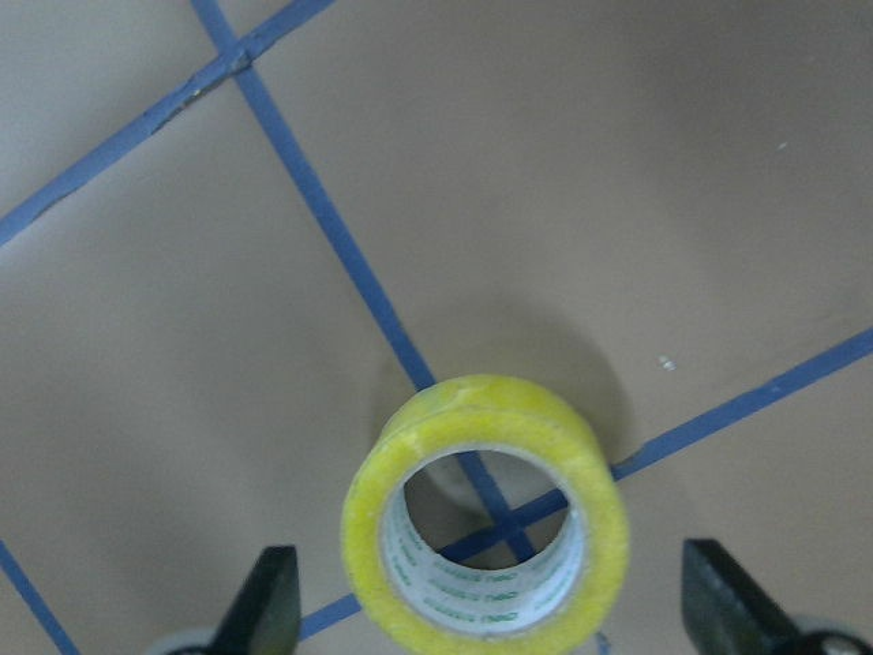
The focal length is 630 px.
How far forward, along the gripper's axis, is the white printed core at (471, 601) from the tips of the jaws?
About 109 mm, forward only.

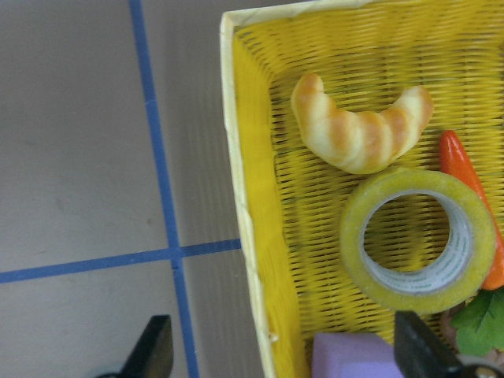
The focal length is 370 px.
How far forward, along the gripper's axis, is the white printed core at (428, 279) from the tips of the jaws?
About 133 mm, forward only.

